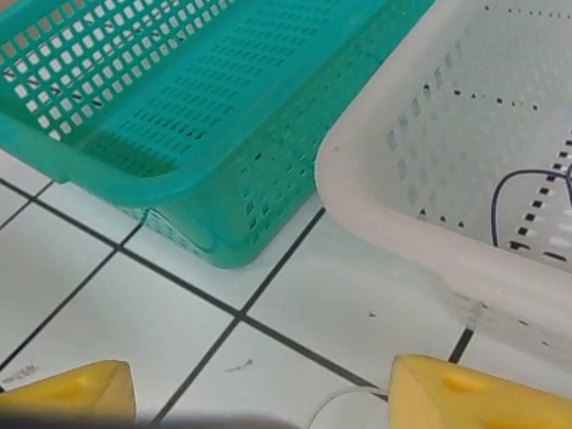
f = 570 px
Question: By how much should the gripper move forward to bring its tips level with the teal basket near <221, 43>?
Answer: 41.7 centimetres

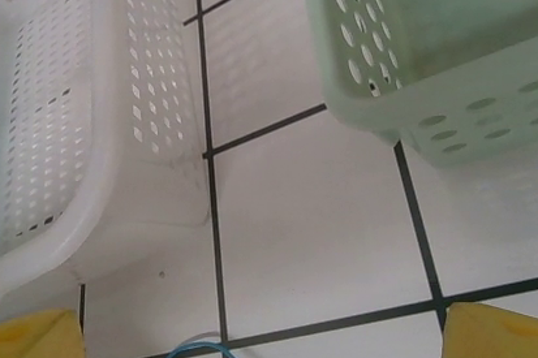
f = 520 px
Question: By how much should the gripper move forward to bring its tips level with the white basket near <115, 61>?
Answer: 10.8 centimetres

